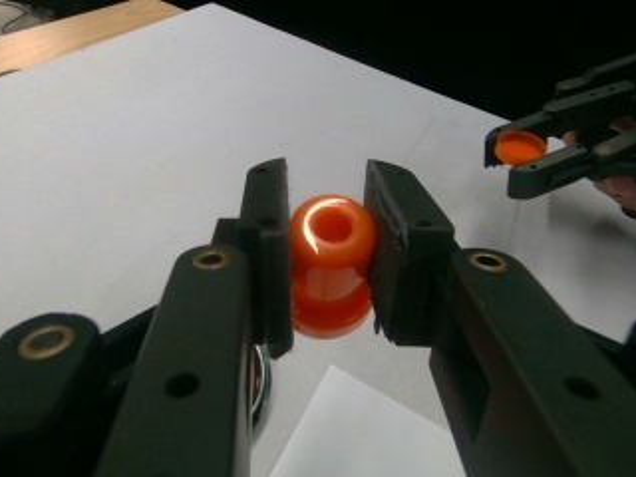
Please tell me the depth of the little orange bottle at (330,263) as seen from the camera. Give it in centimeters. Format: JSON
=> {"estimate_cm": 9.3}
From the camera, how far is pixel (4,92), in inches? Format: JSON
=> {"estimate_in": 12.2}
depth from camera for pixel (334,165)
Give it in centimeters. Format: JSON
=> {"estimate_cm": 33.0}
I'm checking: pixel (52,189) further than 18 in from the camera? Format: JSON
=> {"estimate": false}
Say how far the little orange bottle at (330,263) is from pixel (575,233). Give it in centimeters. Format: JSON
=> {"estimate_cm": 30.9}
